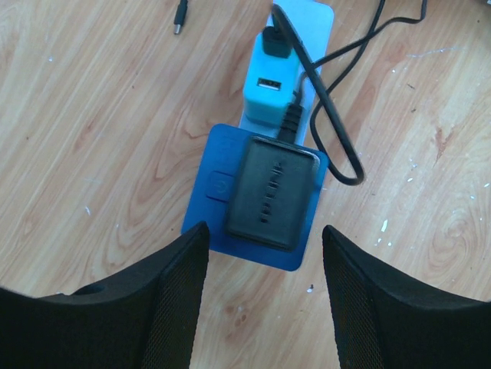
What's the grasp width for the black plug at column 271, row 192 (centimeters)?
2.5 cm
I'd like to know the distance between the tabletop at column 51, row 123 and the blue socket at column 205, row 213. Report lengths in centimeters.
18.6 cm
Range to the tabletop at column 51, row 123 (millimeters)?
257 mm
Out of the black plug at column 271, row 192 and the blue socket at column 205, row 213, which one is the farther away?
the blue socket
